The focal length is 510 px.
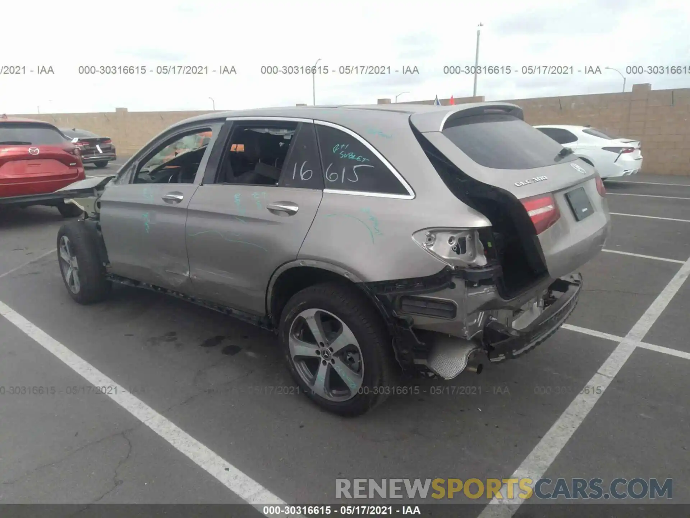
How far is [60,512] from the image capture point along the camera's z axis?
239 centimetres

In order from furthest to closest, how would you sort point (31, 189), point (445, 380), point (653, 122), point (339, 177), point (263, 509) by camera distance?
point (653, 122) > point (31, 189) > point (445, 380) > point (339, 177) > point (263, 509)

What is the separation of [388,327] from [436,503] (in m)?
0.89

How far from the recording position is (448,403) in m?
3.25

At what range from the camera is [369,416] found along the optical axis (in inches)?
122

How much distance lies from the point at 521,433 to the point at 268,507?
4.89ft

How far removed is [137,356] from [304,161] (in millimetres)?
2056

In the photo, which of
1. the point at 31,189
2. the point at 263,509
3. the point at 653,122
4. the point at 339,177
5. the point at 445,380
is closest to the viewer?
the point at 263,509

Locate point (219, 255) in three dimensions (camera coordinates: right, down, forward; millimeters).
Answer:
(-864, -21, 3486)

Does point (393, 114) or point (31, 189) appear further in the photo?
point (31, 189)

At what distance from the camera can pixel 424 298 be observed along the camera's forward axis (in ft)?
8.50

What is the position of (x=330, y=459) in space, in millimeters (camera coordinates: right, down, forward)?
(-80, 1081, 2727)

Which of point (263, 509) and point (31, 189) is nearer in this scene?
point (263, 509)

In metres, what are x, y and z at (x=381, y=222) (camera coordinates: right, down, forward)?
(0.20, -0.20, 2.70)

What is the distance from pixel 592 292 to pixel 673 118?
43.5ft

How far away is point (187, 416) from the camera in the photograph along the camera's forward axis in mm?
3139

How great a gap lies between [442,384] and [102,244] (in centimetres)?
331

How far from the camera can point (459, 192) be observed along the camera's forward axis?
105 inches

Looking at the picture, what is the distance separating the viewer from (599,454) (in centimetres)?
271

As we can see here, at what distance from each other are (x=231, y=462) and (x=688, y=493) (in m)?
2.28

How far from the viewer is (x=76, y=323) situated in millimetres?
4543

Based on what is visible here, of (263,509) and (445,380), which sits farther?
(445,380)

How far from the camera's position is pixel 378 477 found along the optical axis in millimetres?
2596
